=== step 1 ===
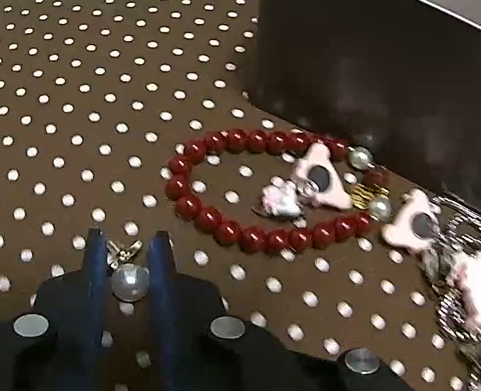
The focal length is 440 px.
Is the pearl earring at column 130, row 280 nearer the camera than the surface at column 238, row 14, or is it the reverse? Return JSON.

{"value": "pearl earring at column 130, row 280"}

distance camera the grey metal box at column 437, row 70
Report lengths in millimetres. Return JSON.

{"value_mm": 117}

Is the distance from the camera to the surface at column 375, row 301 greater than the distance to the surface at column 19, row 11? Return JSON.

{"value": false}

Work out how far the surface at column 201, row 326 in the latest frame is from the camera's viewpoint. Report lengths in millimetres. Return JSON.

{"value_mm": 86}

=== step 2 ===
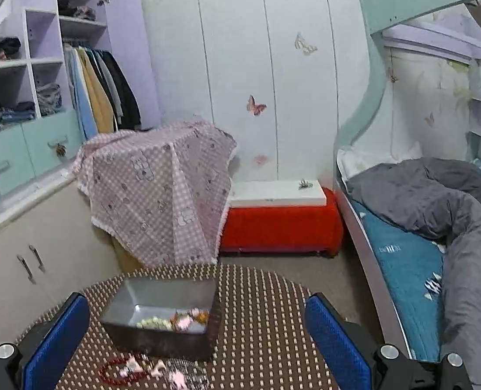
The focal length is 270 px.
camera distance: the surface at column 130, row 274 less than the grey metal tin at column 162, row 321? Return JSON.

{"value": false}

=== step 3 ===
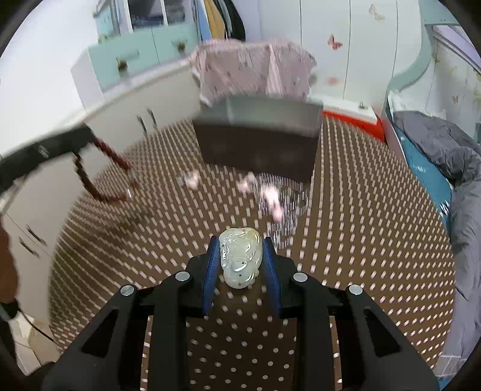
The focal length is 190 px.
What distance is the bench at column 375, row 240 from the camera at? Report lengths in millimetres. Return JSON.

{"value_mm": 143}

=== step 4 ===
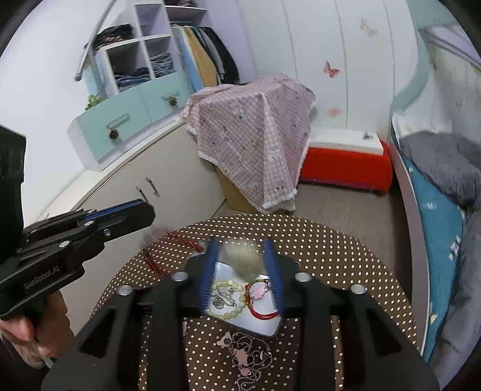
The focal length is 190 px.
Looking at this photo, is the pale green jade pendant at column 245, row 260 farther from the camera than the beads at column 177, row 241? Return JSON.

{"value": false}

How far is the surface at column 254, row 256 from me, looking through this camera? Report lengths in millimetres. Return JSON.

{"value_mm": 227}

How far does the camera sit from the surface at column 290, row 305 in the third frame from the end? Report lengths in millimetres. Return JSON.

{"value_mm": 379}

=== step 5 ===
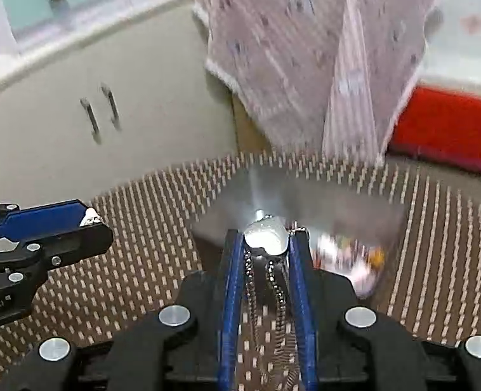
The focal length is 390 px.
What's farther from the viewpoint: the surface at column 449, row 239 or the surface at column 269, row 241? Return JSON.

{"value": "surface at column 449, row 239"}

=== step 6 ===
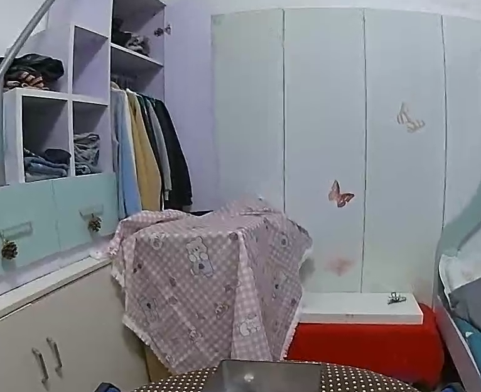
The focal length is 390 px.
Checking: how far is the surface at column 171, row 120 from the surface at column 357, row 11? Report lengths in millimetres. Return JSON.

{"value_mm": 1057}

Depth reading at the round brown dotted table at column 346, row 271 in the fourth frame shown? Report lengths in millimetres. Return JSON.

{"value_mm": 226}

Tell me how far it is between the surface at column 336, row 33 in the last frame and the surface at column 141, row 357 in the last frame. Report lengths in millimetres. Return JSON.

{"value_mm": 1706}

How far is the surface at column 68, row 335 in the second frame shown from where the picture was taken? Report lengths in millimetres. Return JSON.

{"value_mm": 74}

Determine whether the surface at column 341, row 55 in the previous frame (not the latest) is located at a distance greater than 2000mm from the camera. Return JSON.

{"value": false}

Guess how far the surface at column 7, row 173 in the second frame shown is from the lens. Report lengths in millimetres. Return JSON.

{"value_mm": 731}

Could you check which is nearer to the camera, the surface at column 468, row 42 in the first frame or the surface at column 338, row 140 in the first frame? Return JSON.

{"value": "surface at column 468, row 42 in the first frame"}

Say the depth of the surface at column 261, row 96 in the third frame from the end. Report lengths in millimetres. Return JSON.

{"value_mm": 747}

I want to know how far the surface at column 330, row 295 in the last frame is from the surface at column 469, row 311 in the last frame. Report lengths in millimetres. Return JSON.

{"value_mm": 704}

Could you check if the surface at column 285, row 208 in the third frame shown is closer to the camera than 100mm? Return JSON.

{"value": false}

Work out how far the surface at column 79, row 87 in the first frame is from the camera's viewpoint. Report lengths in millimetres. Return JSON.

{"value_mm": 160}

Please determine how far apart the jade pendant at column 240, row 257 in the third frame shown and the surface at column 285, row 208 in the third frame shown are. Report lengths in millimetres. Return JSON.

{"value_mm": 86}

